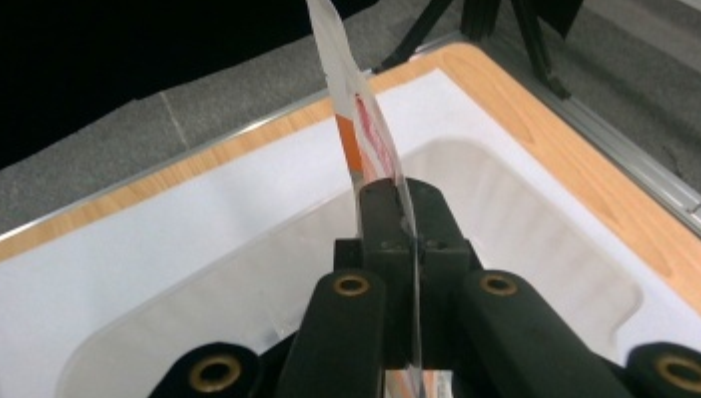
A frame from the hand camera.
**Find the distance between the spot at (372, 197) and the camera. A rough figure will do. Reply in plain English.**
4 inches from the camera.

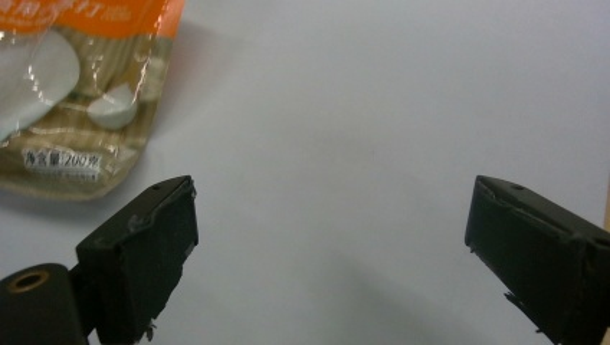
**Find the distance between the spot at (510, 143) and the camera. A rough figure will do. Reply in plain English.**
8 inches from the camera.

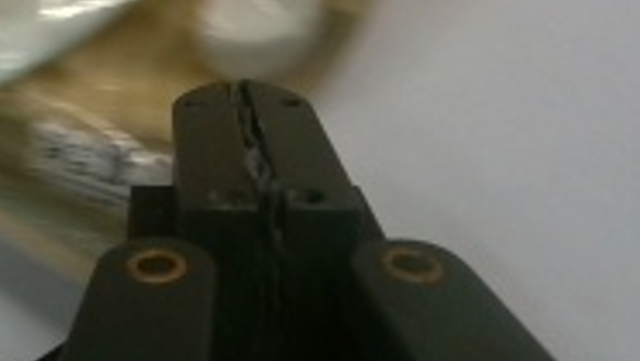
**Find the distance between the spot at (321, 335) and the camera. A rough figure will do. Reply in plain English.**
3 inches from the camera.

